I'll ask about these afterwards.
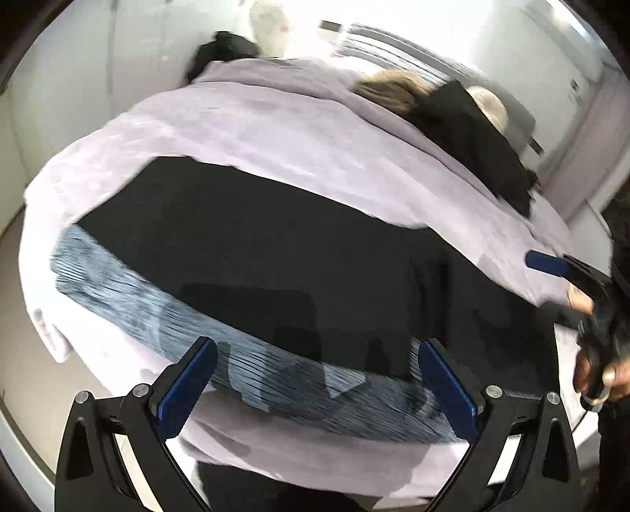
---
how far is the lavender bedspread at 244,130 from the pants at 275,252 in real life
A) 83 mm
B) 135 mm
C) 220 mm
C)
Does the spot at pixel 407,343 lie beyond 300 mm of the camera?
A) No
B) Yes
A)
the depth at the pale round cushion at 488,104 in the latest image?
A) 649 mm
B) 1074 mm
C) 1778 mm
B)
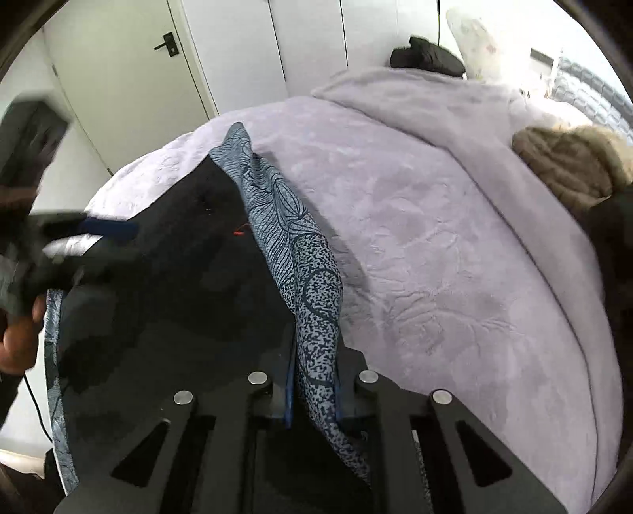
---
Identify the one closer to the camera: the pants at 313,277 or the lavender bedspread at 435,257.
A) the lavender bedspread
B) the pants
B)
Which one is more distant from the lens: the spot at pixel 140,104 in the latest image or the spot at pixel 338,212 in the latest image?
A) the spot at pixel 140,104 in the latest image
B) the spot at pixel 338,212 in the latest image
A)
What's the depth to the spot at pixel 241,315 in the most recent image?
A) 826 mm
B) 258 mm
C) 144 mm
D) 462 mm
C)
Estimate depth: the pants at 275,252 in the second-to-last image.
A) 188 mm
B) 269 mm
A)
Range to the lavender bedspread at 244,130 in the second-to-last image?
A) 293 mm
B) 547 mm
A)
